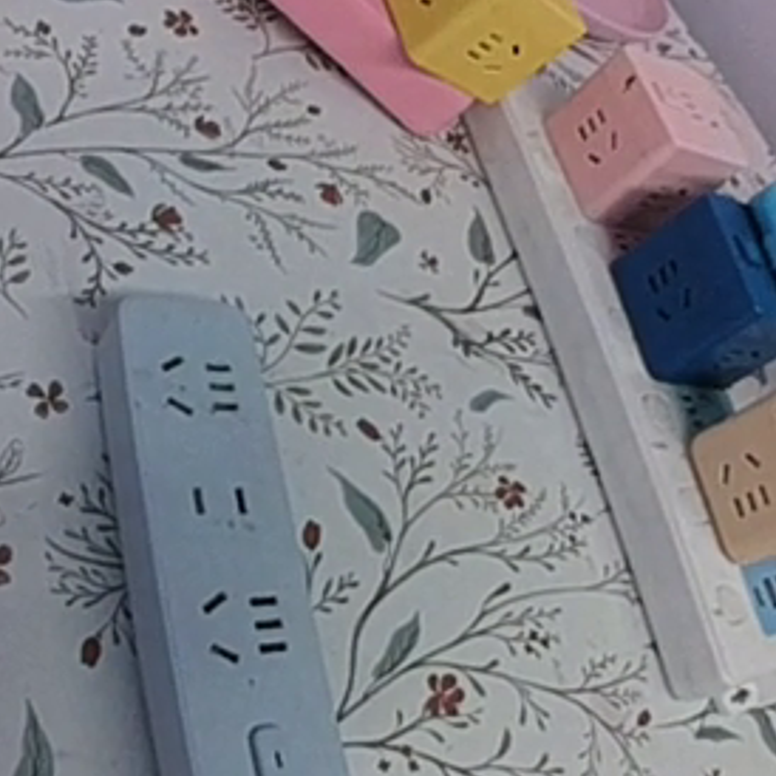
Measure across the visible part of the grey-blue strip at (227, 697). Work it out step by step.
Real size ≈ 5.0 cm
Endpoints: (146, 714), (332, 677)
Size in the image = √((332 - 146)² + (714 - 677)²) = 190 px
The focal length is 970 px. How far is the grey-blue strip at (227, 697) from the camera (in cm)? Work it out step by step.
Depth = focal length · real size / size in the image = 970 · 5.0 / 190 = 25.5 cm
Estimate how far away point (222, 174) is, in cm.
35.3
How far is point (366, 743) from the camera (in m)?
0.276
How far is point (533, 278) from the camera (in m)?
0.419
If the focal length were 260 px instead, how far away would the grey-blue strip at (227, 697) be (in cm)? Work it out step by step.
Depth = focal length · real size / size in the image = 260 · 5.0 / 190 = 6.8 cm
